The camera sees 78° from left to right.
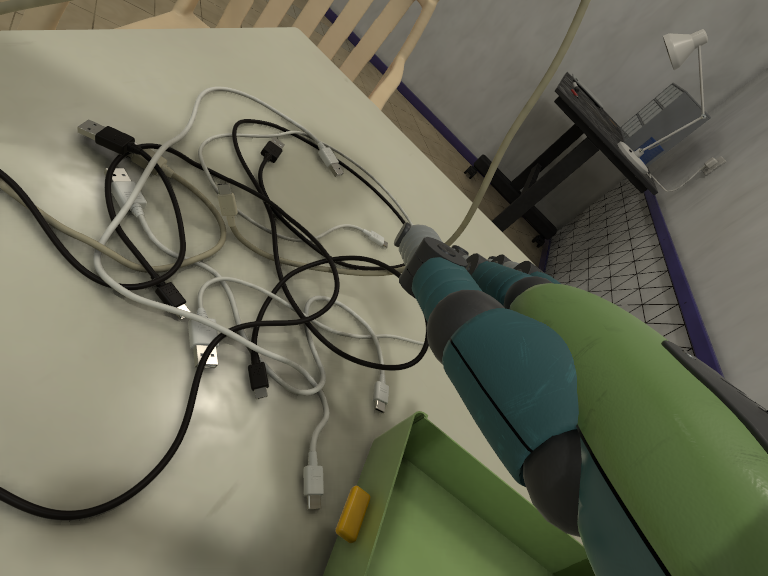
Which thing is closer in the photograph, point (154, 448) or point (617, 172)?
point (154, 448)

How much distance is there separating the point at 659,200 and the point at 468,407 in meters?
2.412

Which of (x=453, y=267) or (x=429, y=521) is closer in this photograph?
(x=453, y=267)

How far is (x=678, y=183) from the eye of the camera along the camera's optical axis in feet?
6.984

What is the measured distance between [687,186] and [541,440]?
2.351m

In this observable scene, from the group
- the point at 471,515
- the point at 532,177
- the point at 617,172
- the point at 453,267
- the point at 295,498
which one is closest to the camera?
the point at 453,267

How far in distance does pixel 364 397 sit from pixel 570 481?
10.42 inches

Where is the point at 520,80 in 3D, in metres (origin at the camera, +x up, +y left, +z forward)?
(1.209, -0.795, 2.789)

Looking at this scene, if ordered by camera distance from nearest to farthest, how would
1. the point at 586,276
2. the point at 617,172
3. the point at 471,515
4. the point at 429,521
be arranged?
the point at 429,521 → the point at 471,515 → the point at 586,276 → the point at 617,172

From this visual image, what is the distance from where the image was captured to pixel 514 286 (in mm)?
143

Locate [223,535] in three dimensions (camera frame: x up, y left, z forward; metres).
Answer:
(-0.121, 0.078, 0.233)

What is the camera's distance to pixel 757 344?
3.496 ft

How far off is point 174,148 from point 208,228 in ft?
0.260

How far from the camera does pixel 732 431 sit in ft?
0.249

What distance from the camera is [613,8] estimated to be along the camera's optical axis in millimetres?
2485

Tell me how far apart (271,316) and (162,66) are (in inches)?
10.28

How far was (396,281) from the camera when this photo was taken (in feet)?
1.493

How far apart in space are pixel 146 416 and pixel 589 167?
3051 mm

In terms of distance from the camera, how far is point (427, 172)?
65.7cm

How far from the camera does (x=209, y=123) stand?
41.7 cm

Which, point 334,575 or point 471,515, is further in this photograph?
point 471,515

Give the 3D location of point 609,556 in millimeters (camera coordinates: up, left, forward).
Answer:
(-41, -35, 74)

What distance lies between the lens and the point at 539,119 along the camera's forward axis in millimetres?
2845
